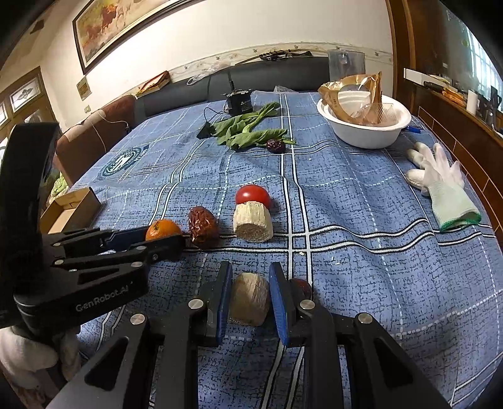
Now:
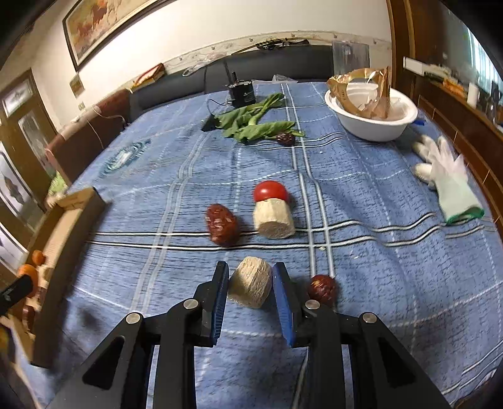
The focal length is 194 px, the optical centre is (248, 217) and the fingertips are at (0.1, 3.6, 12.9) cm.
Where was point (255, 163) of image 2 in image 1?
[242, 168]
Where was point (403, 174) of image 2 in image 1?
[394, 180]
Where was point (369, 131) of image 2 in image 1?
[360, 137]
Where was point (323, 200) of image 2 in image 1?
[305, 204]
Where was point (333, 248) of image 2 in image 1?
[312, 253]
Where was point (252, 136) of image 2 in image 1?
[244, 143]
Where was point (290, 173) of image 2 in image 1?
[275, 178]
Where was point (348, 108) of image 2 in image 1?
[339, 115]
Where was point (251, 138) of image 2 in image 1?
[243, 145]
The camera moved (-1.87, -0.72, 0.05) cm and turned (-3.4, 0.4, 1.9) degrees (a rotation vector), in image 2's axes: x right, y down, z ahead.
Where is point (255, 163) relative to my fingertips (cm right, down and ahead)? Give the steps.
Same point in image 1: (242, 168)
Lens distortion: small
Without the rotation = (242, 168) rotated by (3.4, -0.4, -1.9) degrees = (239, 156)
Shift in x = 239 − 255 = -16 px
Pixels from centre = 239 − 248 = -9 px
Depth = (focal length × move right − pixels from centre × move ahead) / shift = (194 × (-1.87) − (-9) × 0.05) / (-16) = (-362.78 − (-0.45)) / (-16) = -362.33 / (-16) = 22.6 cm
Right of the camera ≈ 0.9 cm
Down from the camera ≈ -6.5 cm
From the fingertips = (right, down, depth) − fingertips = (0.9, -6.5, 22.6) − (0.1, 3.6, 12.9) = (0.8, -10.1, 9.7) cm
Between the fingers? no
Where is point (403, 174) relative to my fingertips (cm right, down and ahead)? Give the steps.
Same point in image 1: (394, 180)
Lens distortion: too large to triangulate
Depth ≈ 17.0 cm
Right of the camera ≈ 18.3 cm
Down from the camera ≈ -5.0 cm
From the fingertips = (right, down, depth) − fingertips = (18.3, -5.0, 17.0) − (0.1, 3.6, 12.9) = (18.2, -8.6, 4.1) cm
Between the fingers? no
